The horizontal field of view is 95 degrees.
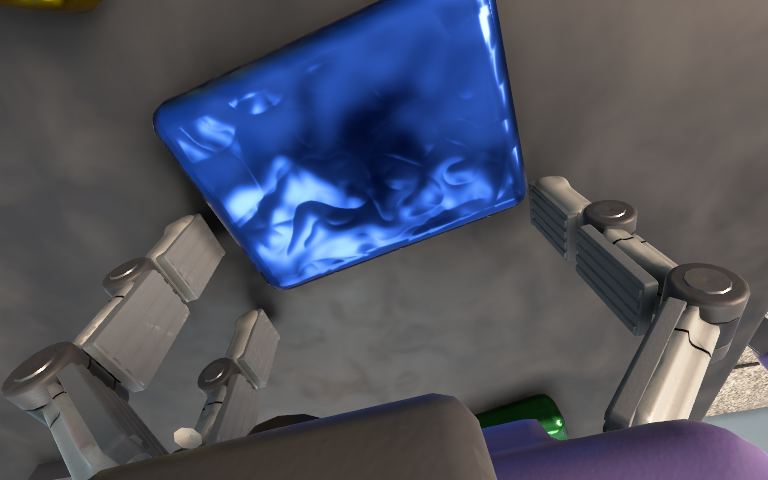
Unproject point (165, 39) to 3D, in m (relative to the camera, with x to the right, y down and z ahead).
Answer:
(-0.071, -0.065, 0.115)

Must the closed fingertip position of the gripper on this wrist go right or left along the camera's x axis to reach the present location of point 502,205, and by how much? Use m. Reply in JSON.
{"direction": "right", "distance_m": 0.044}

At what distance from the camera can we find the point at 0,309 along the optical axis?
166mm

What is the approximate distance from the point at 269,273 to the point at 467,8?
0.109m

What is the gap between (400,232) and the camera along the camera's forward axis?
13.1cm

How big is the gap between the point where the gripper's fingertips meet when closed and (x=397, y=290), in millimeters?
36

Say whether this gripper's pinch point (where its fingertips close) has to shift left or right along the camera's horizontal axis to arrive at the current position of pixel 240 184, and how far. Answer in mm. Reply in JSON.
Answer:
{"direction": "left", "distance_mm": 46}

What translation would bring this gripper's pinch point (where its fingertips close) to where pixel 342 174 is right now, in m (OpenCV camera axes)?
(-0.013, -0.023, -0.037)

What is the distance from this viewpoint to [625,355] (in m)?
0.224

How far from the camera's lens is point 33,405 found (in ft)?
0.258

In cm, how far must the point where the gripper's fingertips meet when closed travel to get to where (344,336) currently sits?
6.9

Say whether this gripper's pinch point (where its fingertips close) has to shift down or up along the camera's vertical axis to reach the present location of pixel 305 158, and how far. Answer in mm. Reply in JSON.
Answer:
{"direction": "up", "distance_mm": 28}

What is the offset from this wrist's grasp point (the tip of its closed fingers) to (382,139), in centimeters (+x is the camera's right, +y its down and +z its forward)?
(0.0, -3.3, -4.2)

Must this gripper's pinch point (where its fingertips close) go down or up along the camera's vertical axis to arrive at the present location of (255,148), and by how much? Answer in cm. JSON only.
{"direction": "up", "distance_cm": 3.0}

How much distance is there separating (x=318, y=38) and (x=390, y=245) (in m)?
0.071

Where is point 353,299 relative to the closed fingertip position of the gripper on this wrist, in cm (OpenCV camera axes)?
(-1.5, 2.9, 2.6)

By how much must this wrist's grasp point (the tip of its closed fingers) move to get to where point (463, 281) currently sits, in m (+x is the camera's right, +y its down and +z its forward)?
(0.042, 0.020, 0.026)

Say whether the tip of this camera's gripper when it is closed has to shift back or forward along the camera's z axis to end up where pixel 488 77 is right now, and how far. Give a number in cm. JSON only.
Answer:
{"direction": "back", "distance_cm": 5.0}

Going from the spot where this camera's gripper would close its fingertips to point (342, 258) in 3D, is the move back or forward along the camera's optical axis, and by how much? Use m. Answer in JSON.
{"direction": "back", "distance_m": 0.019}

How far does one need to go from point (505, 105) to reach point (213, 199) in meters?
0.100
